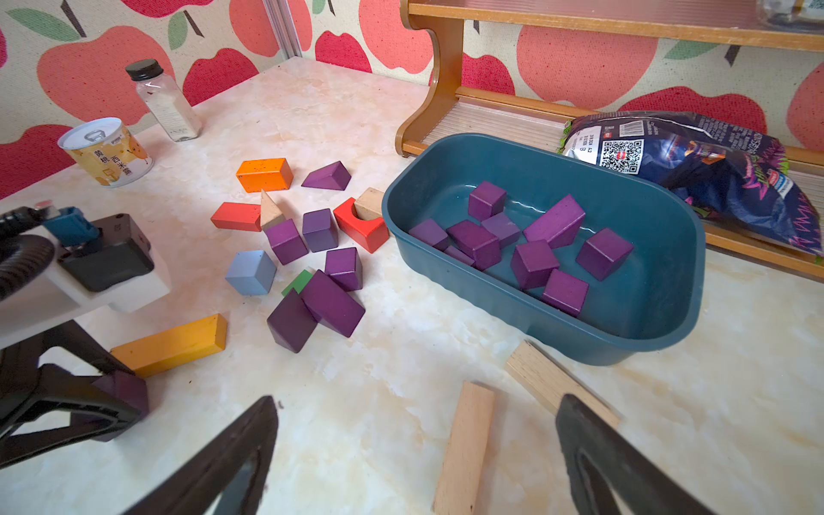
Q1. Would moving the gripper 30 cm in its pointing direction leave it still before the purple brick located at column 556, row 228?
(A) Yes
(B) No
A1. (B) No

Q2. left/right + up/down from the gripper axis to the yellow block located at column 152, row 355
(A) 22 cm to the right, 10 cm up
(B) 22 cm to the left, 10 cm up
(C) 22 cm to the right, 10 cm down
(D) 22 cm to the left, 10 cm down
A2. (D) 22 cm to the left, 10 cm down

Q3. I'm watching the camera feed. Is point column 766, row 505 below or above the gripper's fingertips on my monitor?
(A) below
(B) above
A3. (A) below

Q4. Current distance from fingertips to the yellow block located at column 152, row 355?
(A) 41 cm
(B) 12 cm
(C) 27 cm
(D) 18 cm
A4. (C) 27 cm

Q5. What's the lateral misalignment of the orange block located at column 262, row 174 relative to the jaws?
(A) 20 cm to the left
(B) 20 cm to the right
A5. (A) 20 cm to the left

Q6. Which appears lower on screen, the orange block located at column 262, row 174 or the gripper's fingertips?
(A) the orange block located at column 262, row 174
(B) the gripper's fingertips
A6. (B) the gripper's fingertips

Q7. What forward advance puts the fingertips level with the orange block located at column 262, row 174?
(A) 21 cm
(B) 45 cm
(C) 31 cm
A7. (C) 31 cm

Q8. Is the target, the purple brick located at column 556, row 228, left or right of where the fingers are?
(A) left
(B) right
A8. (B) right

